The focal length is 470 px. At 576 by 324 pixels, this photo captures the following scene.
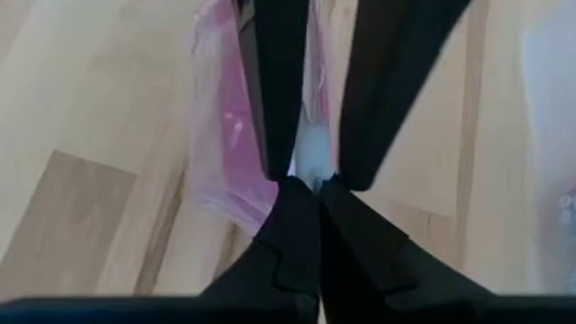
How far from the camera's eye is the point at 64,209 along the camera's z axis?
0.734 feet

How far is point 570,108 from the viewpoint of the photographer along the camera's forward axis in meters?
0.319

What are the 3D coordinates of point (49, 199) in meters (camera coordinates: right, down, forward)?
(-0.116, 0.018, 0.223)

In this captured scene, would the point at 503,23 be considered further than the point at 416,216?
Yes

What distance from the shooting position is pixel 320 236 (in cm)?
8.4

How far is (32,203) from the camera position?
0.221 m

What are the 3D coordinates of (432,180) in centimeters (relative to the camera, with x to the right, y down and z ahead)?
(8.4, 1.0, 27.7)

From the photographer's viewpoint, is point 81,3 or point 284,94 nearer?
point 284,94

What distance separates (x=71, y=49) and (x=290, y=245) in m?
0.226

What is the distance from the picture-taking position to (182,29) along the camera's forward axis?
0.886 ft

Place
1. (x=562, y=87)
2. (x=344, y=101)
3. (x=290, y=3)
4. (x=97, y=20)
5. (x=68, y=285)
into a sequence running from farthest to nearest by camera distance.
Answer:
(x=562, y=87)
(x=97, y=20)
(x=68, y=285)
(x=344, y=101)
(x=290, y=3)

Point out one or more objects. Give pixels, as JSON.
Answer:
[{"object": "pink bandage", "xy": [236, 137]}]

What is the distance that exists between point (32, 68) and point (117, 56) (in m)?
0.044

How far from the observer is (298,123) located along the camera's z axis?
4.11 inches

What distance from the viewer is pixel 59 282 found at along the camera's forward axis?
0.214 m

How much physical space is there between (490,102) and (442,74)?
0.117ft

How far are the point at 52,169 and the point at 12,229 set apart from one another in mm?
33

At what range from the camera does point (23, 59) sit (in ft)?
0.793
